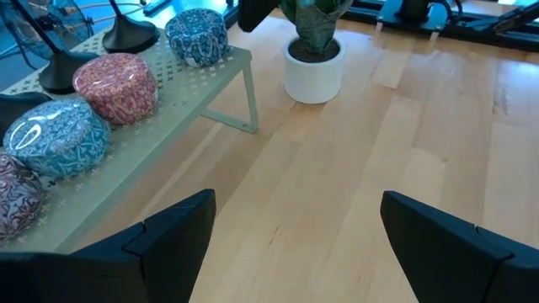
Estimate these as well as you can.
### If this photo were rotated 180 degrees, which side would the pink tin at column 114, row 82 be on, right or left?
right

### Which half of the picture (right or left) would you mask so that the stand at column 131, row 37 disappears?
left

